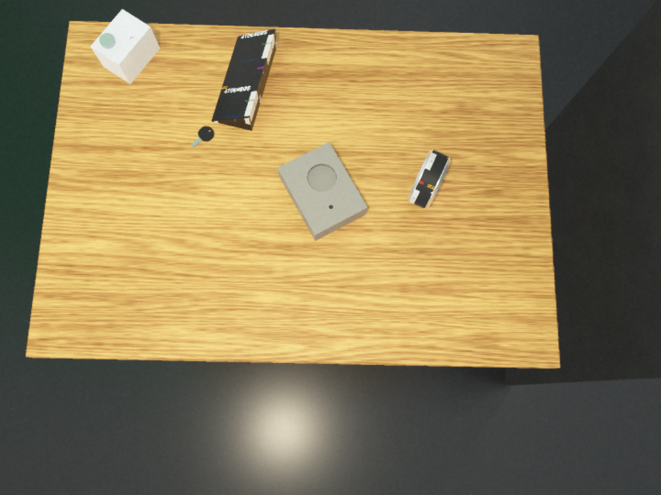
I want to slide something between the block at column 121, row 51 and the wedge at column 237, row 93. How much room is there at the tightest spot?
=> 116 millimetres
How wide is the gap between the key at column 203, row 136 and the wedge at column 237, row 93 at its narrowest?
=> 10 millimetres
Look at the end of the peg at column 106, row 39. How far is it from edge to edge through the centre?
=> 23 millimetres
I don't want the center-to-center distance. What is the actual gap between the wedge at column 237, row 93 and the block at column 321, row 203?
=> 87 millimetres
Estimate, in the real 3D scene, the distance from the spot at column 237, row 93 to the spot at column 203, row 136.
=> 86 millimetres
